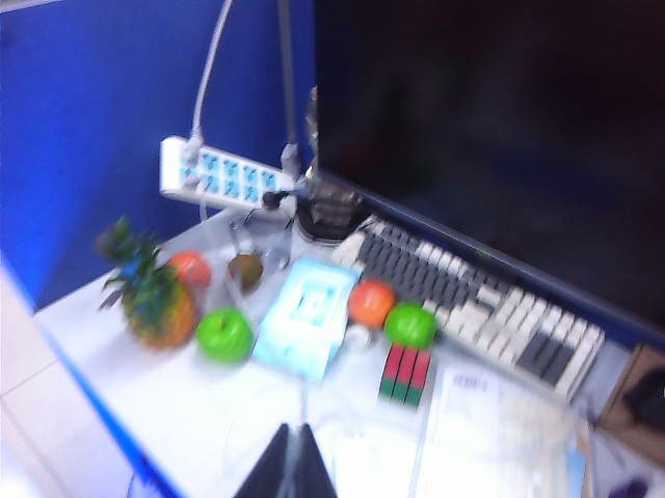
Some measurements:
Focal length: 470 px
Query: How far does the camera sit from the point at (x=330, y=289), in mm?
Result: Looks like 779mm.
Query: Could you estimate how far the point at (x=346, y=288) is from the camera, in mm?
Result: The camera is 782mm from the point at (x=346, y=288).
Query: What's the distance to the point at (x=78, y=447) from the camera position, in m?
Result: The point at (x=78, y=447) sits about 1.449m away.
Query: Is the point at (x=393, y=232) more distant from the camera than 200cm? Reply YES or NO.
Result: NO
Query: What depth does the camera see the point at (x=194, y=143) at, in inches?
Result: Depth: 31.2in.
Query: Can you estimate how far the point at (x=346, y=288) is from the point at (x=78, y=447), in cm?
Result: Close to 118.0cm.
